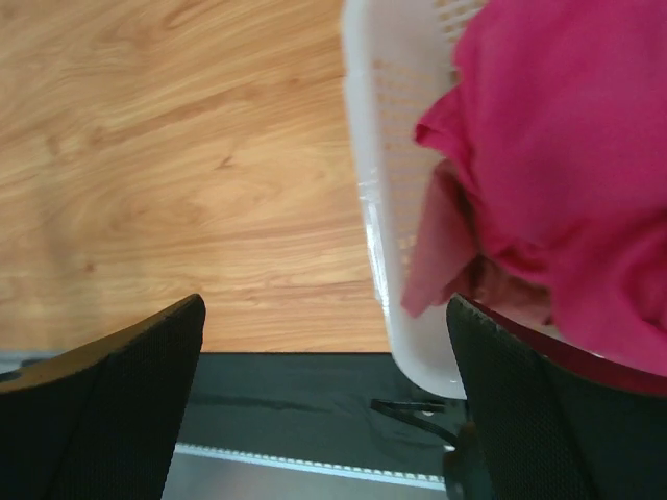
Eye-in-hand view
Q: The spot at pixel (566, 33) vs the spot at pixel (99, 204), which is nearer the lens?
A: That would be the spot at pixel (566, 33).
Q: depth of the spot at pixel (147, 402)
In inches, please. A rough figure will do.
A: 4 in, roughly.
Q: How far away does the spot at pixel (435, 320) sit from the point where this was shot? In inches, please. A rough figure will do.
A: 10 in.
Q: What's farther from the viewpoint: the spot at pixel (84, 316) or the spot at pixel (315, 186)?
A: The spot at pixel (84, 316).
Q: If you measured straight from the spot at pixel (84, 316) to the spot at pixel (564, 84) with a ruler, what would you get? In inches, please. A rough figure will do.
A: The distance is about 24 in.
